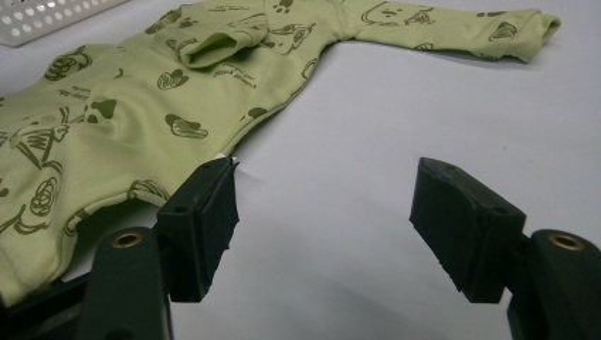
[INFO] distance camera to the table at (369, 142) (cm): 19.1
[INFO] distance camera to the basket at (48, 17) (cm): 40.1
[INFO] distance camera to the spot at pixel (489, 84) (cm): 22.0
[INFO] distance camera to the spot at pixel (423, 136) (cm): 18.9
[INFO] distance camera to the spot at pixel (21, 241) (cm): 14.6
